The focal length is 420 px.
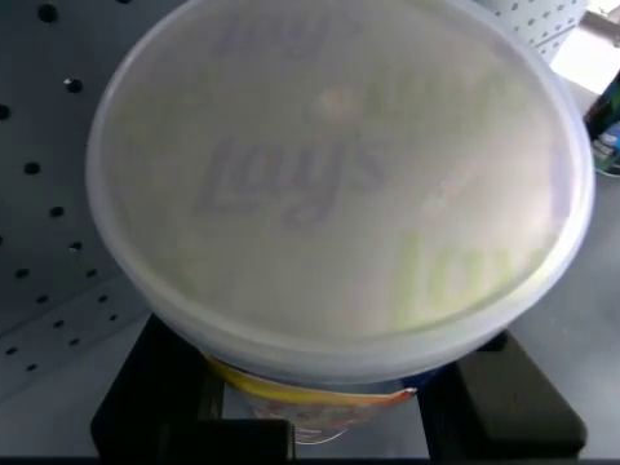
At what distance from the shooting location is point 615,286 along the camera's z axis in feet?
1.034

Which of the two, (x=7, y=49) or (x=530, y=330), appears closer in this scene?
(x=7, y=49)

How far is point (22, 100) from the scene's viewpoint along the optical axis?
0.158 meters

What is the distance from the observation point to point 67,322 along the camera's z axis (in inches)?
9.18

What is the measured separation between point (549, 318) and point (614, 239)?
0.108 metres

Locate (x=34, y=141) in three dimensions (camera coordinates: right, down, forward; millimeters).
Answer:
(-116, -38, 169)

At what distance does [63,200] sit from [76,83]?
0.188ft

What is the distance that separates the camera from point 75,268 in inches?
8.57

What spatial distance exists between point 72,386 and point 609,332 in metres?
0.339

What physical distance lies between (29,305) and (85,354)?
0.178 feet

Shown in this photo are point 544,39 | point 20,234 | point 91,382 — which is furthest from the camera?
point 544,39

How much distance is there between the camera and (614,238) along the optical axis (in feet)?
1.139

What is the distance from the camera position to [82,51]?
16.3 centimetres

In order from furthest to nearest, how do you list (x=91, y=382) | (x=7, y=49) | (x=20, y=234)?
(x=91, y=382), (x=20, y=234), (x=7, y=49)

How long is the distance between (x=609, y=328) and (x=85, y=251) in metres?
0.330

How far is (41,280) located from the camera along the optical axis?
20.7 cm

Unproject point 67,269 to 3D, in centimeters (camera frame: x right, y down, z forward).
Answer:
(-12.9, 2.0, 21.4)

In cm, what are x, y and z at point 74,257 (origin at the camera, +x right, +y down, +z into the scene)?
(-12.5, 1.3, 21.4)

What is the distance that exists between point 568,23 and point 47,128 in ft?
1.600

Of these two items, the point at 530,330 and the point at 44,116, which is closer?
the point at 44,116

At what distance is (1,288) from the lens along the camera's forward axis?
0.634 ft

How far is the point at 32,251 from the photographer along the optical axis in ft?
0.641

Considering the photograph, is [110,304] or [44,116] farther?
[110,304]
